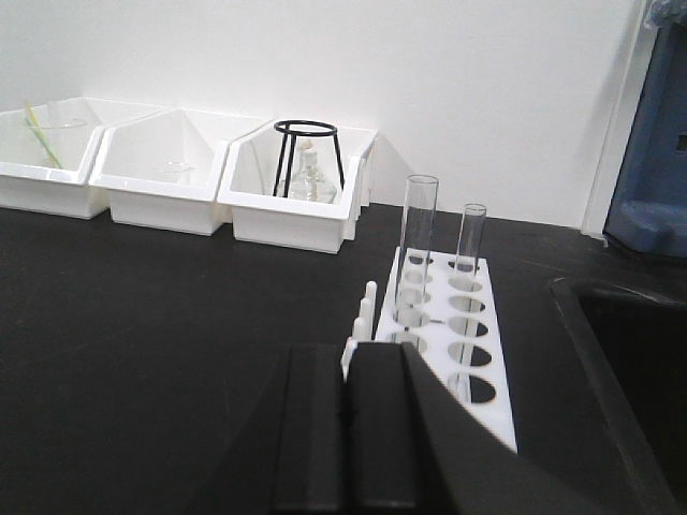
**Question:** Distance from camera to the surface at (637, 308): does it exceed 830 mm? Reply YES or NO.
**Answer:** NO.

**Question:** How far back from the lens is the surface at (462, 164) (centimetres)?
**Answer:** 78

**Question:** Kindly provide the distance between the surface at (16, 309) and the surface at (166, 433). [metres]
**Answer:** 0.22

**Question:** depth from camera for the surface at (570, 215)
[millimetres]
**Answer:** 777

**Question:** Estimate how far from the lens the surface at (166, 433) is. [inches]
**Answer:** 14

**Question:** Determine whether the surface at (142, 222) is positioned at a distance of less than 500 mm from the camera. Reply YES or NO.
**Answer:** NO.

